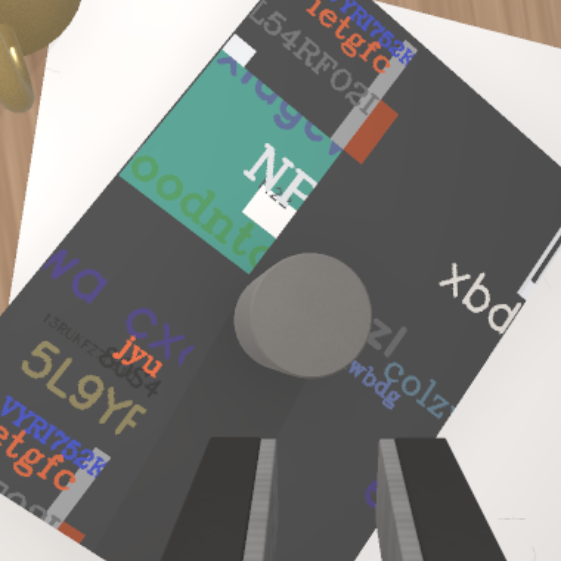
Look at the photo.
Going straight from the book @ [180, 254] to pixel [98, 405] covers six centimetres.
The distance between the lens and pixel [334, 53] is twenty-four centimetres.
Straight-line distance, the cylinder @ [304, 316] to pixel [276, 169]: eight centimetres.
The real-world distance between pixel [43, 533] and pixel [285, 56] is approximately twenty centimetres.
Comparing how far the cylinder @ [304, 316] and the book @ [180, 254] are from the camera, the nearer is the cylinder.
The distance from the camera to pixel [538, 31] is twenty-eight centimetres.
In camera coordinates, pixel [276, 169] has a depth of twenty-three centimetres.
